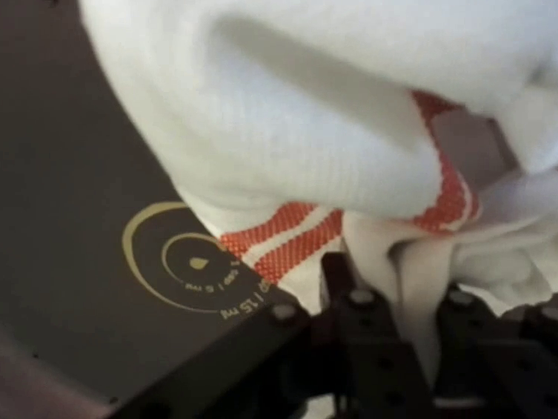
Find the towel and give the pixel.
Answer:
(313, 138)

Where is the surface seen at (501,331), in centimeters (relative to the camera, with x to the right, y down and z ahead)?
(4.8, 2.7, 11.8)

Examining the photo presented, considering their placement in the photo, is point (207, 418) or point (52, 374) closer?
point (207, 418)

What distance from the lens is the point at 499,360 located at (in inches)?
3.94

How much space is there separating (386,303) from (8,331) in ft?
0.690

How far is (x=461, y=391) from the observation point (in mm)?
113

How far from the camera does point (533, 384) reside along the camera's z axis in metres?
0.094

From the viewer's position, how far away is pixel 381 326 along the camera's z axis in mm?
117

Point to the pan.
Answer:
(198, 265)

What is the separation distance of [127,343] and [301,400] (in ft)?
0.528

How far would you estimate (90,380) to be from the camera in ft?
0.927

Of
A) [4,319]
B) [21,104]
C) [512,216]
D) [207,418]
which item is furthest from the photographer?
[4,319]

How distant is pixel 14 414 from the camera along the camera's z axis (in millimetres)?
282

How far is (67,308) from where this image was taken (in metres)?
0.250

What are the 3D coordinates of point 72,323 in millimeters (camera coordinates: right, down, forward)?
(-97, 54, 256)

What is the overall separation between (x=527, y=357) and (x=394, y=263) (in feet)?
0.149

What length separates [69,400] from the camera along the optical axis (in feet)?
0.947

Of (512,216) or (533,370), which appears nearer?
(533,370)
